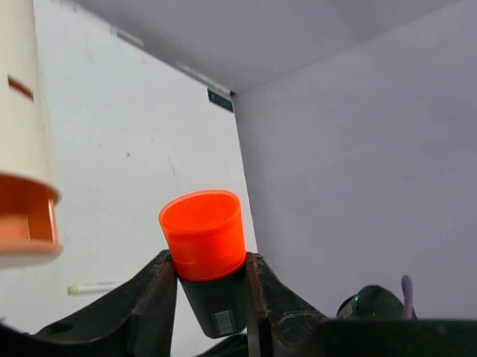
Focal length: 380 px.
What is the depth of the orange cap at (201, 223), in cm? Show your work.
Real size: about 3.1 cm
Opposite edges: (196, 192), (211, 279)
Apparent size = sqrt((211 - 196)^2 + (279 - 192)^2) = 88 px
Depth = focal length * real size / apparent size = 380 * 3.1 / 88 = 13.4 cm
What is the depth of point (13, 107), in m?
0.207
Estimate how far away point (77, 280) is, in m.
0.497
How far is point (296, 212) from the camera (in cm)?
92.3
